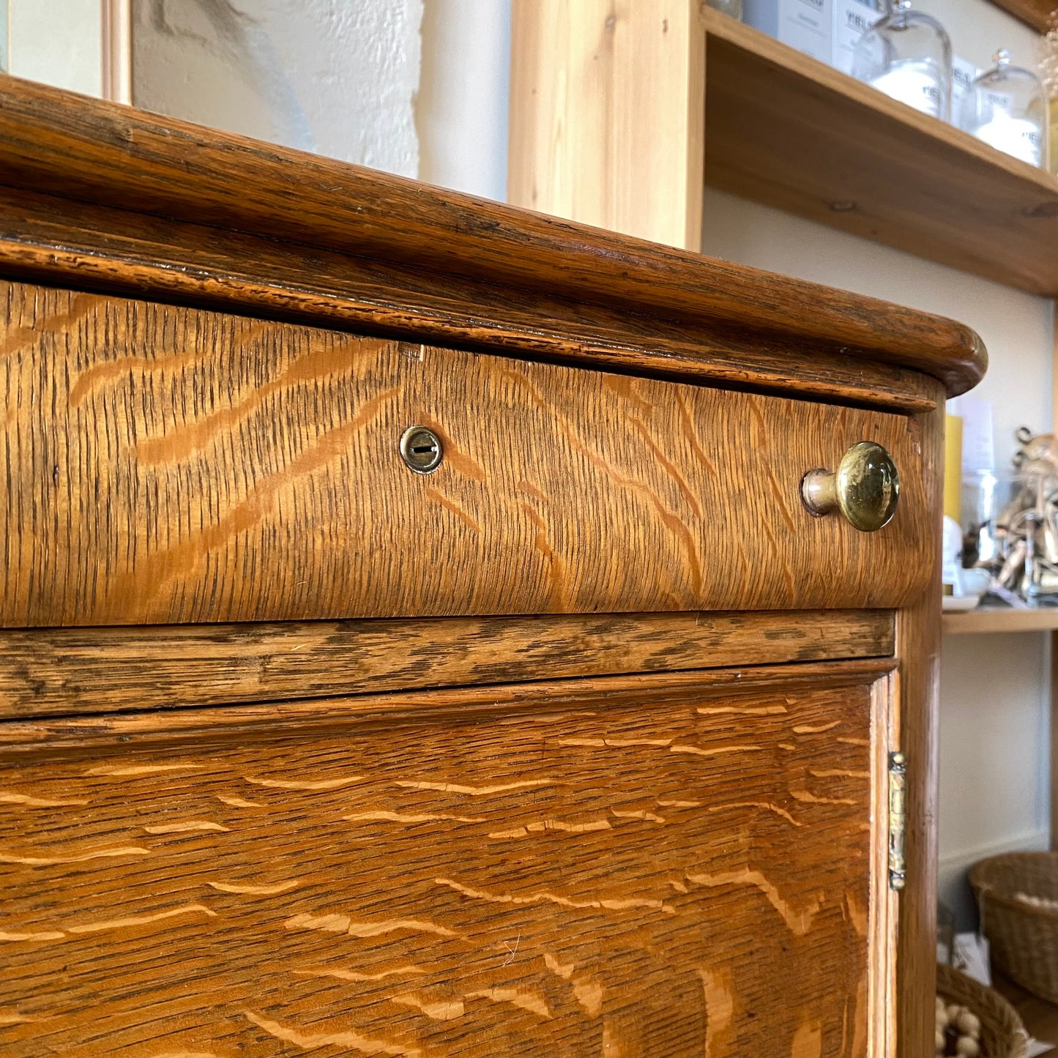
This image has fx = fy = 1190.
To fit around the brass drawer knob, the fingers should spread 0.030 m.
The span of the brass hinge along its longest direction is 0.054 m.
The estimated depth of the brass hinge from the camera is 0.468 m.
